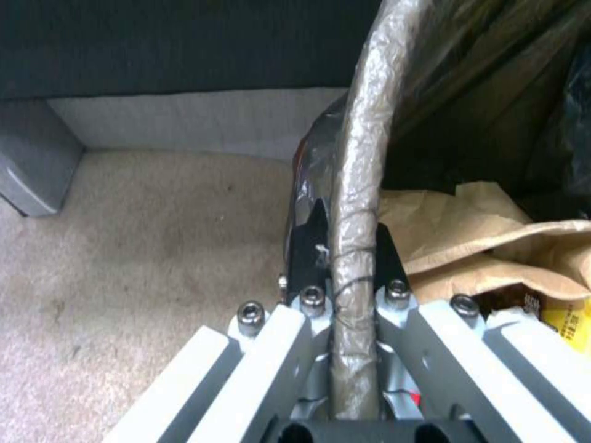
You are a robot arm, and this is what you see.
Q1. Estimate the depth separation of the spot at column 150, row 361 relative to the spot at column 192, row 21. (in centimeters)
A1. 19 cm.

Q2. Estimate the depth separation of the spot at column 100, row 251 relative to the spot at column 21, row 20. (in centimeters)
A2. 27 cm.

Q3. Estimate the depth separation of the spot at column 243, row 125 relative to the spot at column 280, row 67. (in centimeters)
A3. 24 cm.

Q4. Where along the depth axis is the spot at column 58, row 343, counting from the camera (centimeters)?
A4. 42 cm.

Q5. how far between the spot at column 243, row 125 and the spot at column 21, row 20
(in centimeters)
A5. 30 cm.

